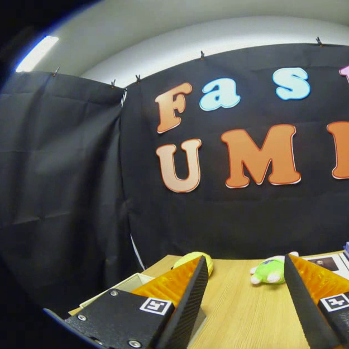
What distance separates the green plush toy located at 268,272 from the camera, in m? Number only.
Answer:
0.438
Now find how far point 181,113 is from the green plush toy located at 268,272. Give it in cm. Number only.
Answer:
102.2
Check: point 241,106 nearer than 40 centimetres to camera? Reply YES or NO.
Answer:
NO
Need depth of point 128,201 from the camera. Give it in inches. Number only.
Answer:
48.4
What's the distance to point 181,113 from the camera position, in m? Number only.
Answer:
1.058
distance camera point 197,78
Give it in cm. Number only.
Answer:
102.8
